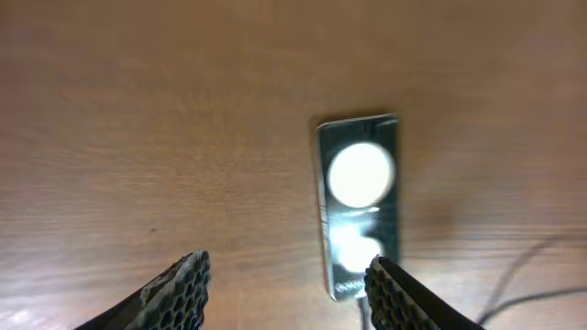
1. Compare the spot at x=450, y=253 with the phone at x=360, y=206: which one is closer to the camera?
Looks like the phone at x=360, y=206.
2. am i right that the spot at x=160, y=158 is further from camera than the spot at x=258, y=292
No
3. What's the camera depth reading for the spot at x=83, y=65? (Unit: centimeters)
19.2 centimeters.
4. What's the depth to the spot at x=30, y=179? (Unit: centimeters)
I'd say 20.0 centimeters.
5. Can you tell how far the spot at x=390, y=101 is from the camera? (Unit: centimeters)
Somewhere near 24.5 centimeters.
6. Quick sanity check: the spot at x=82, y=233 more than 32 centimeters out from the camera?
No
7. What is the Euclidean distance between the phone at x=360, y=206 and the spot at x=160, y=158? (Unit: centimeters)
Close to 16.4 centimeters.
